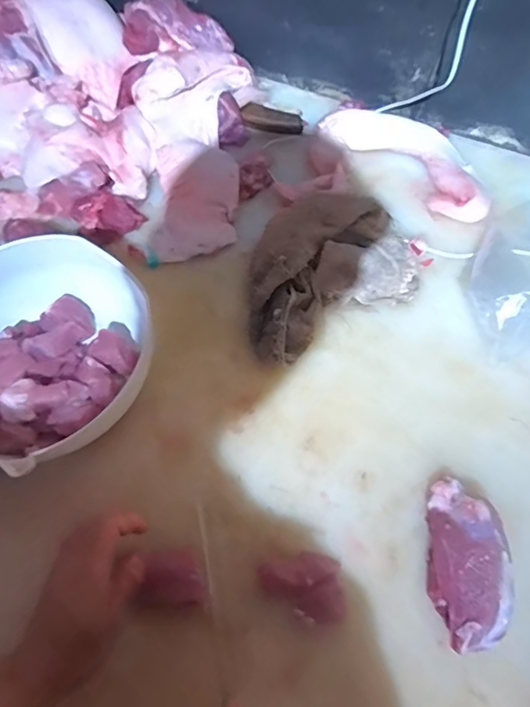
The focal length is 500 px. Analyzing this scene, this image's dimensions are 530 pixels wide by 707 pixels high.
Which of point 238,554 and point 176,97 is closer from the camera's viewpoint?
point 238,554

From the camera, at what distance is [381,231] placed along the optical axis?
57.7cm

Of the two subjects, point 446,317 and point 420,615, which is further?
point 446,317

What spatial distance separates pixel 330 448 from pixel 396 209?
1.090 feet

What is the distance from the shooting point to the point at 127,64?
65.9cm

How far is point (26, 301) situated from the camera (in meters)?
0.554

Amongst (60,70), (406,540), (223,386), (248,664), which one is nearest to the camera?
(248,664)

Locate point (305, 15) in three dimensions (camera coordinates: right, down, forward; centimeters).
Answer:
(5.0, -41.9, 62.4)

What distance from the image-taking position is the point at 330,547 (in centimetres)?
50.0

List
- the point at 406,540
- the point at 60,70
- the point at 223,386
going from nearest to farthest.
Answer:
the point at 406,540 → the point at 223,386 → the point at 60,70

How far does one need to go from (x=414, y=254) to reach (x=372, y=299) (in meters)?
0.088

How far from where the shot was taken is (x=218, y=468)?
1.739 ft

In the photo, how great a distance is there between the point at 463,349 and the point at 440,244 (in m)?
0.144

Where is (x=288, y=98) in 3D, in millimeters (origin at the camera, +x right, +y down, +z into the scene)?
(35, -374, 739)

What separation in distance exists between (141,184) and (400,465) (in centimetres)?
45.0

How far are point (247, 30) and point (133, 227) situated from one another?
312 millimetres

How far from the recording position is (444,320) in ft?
1.950

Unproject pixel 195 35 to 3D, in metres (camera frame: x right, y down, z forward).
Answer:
(-0.094, -0.431, 0.683)

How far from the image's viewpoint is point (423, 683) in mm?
455

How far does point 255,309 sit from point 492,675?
416 mm

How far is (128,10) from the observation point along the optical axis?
2.117 ft

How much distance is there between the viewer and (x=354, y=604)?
46.5cm

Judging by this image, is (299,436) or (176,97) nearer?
(299,436)
